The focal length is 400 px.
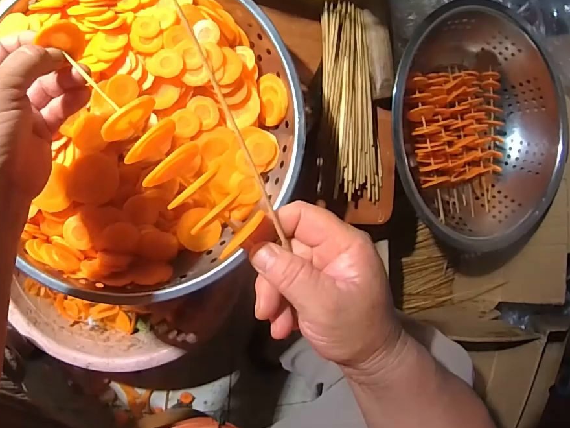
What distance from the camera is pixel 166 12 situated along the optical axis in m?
0.338

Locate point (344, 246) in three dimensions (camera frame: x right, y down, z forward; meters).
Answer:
(0.037, 0.020, 0.242)

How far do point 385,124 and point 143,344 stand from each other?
46.7cm

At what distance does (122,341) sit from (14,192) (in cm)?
43.2

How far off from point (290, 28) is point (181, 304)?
41.9 centimetres

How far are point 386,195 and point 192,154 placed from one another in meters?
0.344

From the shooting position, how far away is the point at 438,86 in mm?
560

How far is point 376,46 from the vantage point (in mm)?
480

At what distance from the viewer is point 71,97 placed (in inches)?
9.44

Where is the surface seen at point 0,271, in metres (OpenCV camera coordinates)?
(-0.171, 0.044, 0.200)

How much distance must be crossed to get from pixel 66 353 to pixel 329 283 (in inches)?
17.56

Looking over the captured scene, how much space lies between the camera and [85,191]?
0.328m

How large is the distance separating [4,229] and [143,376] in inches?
21.73

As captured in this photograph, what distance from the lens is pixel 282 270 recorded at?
0.236 meters

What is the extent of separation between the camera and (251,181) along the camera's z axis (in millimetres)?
394

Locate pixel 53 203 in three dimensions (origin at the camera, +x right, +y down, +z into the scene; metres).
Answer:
(-0.207, -0.004, 0.318)

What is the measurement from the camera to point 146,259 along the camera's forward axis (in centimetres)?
36.6

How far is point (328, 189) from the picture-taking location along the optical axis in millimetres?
474
